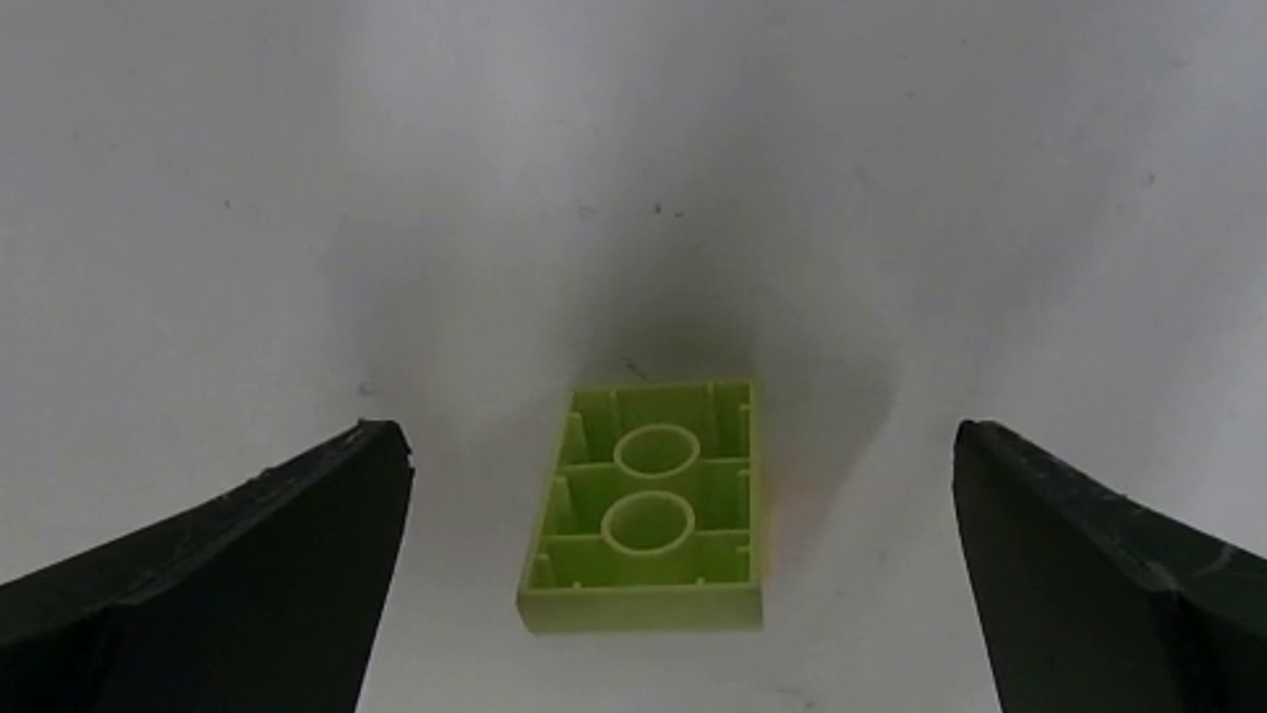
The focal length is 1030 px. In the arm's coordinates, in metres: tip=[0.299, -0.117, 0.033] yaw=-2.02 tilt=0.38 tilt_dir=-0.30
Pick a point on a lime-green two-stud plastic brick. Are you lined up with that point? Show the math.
Lime-green two-stud plastic brick: pixel (649, 526)
Going straight down, the gripper lands at: (672, 444)
Offset right in the image ≈ -0.003 m
Offset up in the image ≈ -0.008 m
Image right, in the arm's axes = (cos(yaw), sin(yaw)) = (cos(-2.02), sin(-2.02)) = (-0.434, -0.901)
Image up, in the arm's axes = (-sin(yaw), cos(yaw)) = (0.901, -0.434)
Move = offset right × image right + offset up × image up = -0.003 × (-0.434, -0.901) + (-0.008) × (0.901, -0.434) = (-0.006, 0.006) m
Goal = tip + move = (0.299, -0.117) + (-0.006, 0.006) = (0.293, -0.111) m
Length of the move = √((-0.006)² + 0.006²) = 0.008 m
Lined up (within 0.02 m)? 0.008 < 0.02, so yes
